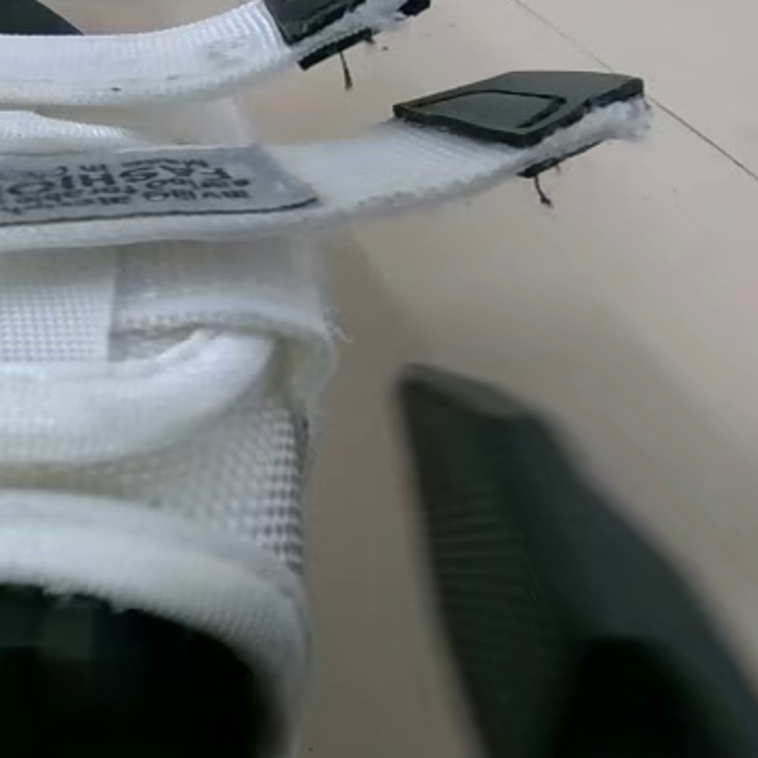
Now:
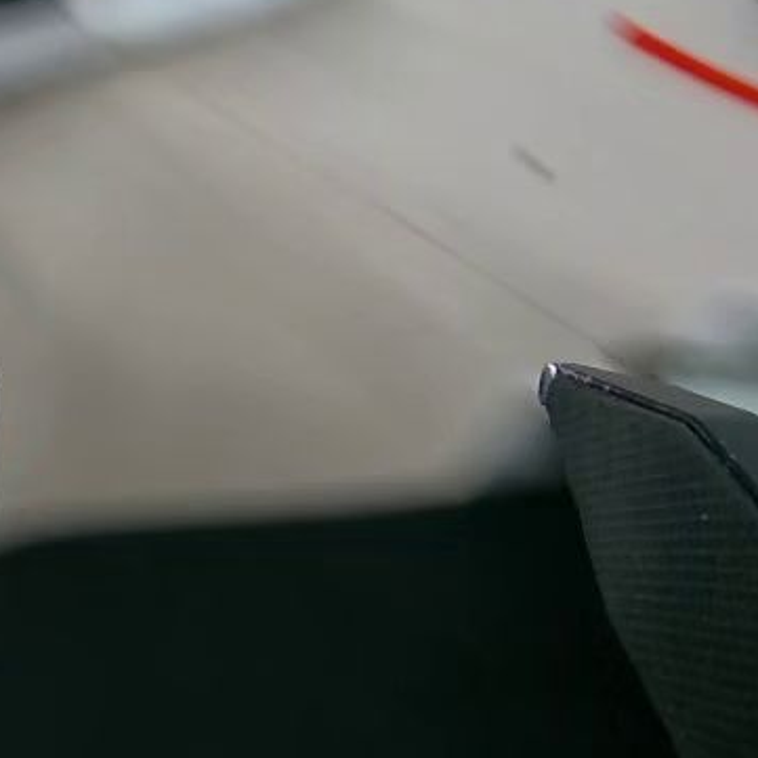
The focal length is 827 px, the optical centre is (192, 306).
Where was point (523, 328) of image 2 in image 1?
out of view
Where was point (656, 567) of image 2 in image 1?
on the gripper
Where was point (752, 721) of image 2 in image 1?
on the gripper
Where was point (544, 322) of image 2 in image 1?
out of view
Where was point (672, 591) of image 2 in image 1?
on the gripper
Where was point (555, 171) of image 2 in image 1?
out of view
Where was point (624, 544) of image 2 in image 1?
on the gripper
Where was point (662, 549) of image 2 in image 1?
on the gripper
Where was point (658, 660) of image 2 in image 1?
on the gripper
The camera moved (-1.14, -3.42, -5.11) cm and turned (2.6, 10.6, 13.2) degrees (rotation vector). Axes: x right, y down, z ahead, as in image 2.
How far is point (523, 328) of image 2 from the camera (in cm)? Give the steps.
Same point in image 1: out of view, so can't triangulate
Depth ~ 23.2 cm
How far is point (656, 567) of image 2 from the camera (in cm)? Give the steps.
Same point in image 1: it moves with the camera, so can't triangulate
Depth ~ 7.8 cm
